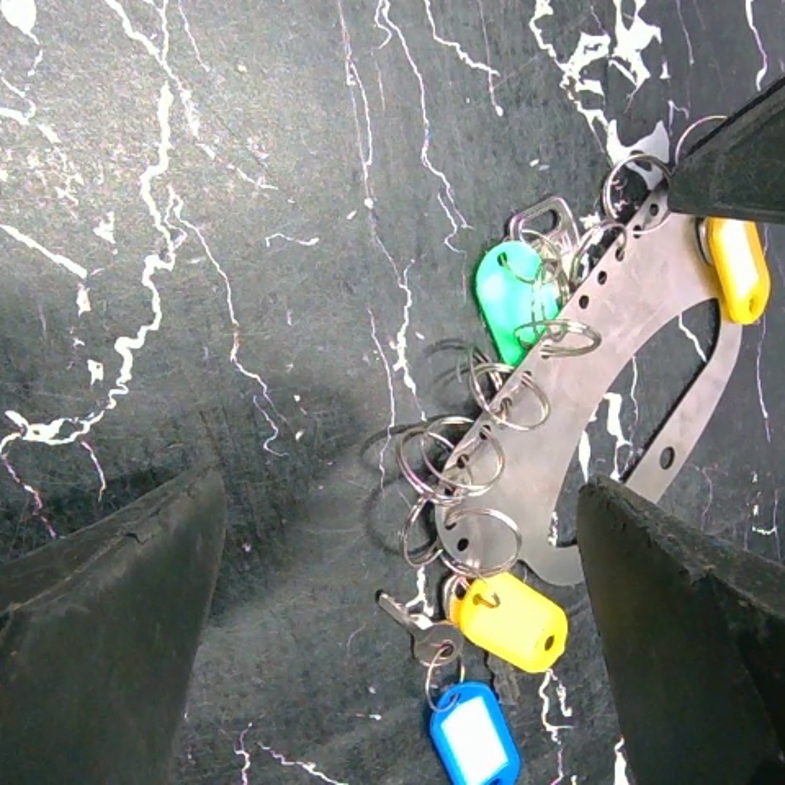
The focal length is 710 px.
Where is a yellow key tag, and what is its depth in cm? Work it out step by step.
Location: (506, 617)
Edges: (489, 651), (530, 588)
Size in pixels = sqrt((530 - 489)^2 + (651 - 588)^2) = 75 px
Physical size: about 2.2 cm
Depth = focal length * physical size / size in pixels = 710 * 2.2 / 75 = 20.8 cm
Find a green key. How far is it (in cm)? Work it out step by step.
Location: (515, 295)
Edges: (496, 246), (536, 341)
Size in pixels = sqrt((536 - 496)^2 + (341 - 246)^2) = 103 px
Physical size: about 3.0 cm
Depth = focal length * physical size / size in pixels = 710 * 3.0 / 103 = 20.7 cm
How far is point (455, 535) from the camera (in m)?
0.201
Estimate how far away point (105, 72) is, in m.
0.141
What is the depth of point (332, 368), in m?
0.175
